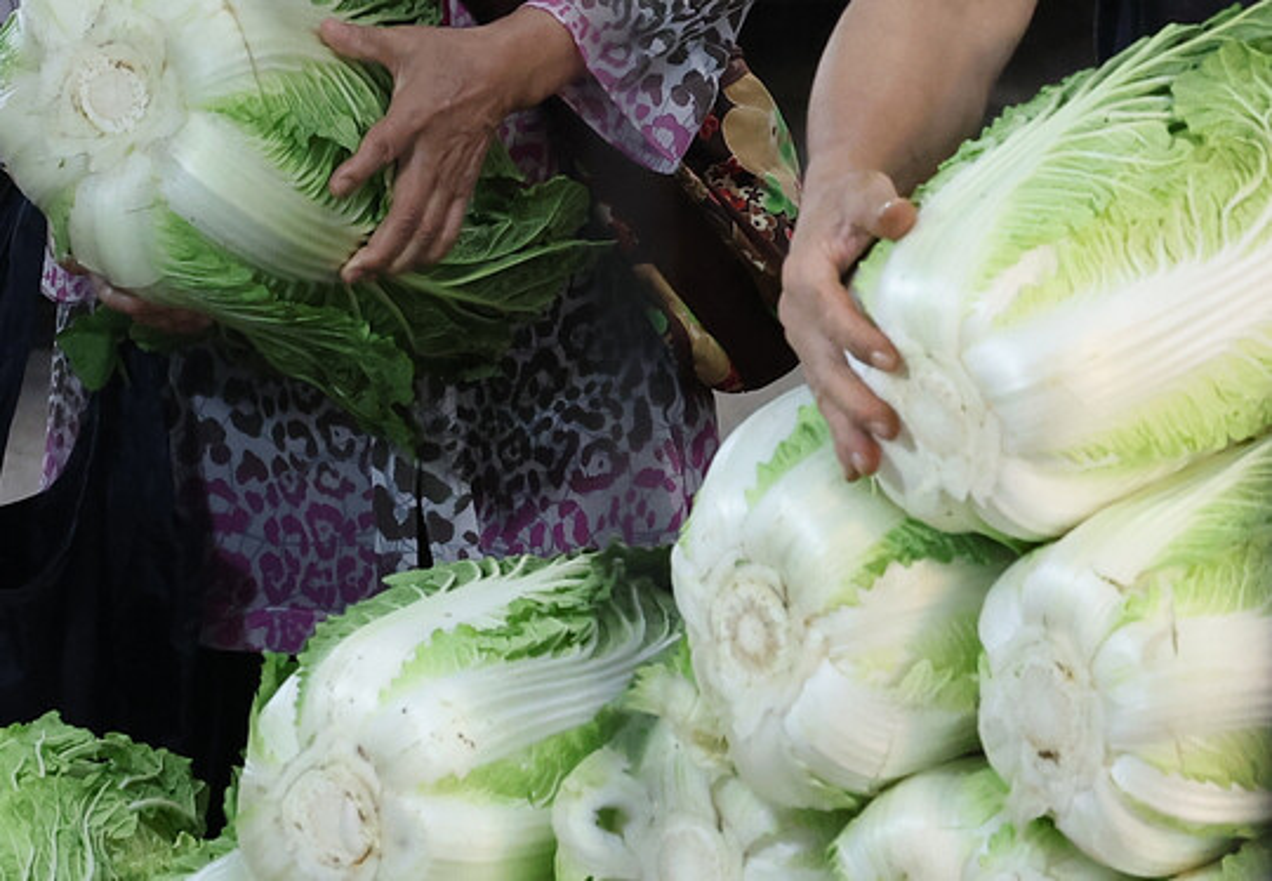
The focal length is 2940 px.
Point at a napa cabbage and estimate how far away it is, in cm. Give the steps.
Location: (827, 618)
Opposite edges: (752, 415), (884, 783)
Apparent size = √((884 - 752)² + (783 - 415)²) = 391 px
Actual size ≈ 18.0 cm
Distance from the camera = focal length × actual size / apparent size = 2940 × 18.0 / 391 = 135.3 cm
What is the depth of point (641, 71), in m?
1.854
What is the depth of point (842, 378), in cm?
134.3
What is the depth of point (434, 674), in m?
1.556
